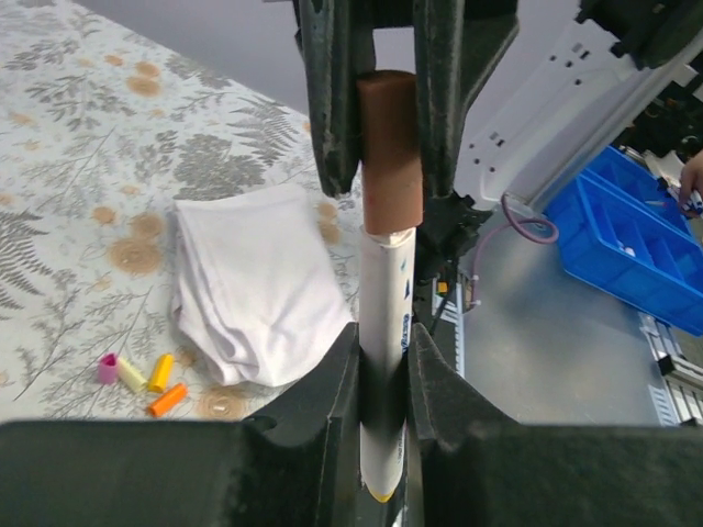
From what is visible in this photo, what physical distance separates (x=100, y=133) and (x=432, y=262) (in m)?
0.404

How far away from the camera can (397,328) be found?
0.374 feet

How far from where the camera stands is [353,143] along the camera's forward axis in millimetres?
82

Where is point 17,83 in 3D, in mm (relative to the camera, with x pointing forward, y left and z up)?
(548, 365, 197)

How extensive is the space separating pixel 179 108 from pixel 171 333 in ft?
1.114

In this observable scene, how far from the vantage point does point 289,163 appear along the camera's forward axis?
658mm

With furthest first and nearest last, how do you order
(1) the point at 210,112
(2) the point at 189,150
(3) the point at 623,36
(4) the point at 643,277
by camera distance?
1. (4) the point at 643,277
2. (1) the point at 210,112
3. (2) the point at 189,150
4. (3) the point at 623,36

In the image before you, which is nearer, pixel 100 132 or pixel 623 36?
pixel 623 36

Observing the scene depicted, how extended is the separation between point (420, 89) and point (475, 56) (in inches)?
2.29

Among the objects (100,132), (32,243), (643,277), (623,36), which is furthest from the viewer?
(643,277)

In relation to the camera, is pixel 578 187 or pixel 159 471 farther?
pixel 578 187

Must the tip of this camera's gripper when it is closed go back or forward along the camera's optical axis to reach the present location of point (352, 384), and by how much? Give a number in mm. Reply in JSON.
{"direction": "back", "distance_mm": 54}

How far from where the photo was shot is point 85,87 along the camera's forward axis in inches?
23.18

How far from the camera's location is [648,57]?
379mm

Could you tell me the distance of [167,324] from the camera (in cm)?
43.9

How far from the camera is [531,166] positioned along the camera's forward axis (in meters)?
0.808

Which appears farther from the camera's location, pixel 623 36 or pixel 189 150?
pixel 189 150

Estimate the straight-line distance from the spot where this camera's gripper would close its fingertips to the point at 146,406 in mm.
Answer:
307

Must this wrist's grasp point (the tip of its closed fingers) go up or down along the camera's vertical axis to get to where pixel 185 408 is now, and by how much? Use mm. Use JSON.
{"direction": "down", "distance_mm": 99}

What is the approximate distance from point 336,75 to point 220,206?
457 mm

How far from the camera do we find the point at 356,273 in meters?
0.576

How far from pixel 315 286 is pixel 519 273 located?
36.8cm

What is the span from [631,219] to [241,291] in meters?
0.781

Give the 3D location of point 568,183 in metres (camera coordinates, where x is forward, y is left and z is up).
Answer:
(0.821, -0.392, 0.144)

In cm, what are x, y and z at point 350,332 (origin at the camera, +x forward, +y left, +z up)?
(12.7, 0.0, -1.8)

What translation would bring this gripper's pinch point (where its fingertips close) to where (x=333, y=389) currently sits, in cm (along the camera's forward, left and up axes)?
(-5.9, 1.4, -0.3)

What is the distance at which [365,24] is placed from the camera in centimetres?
8.8
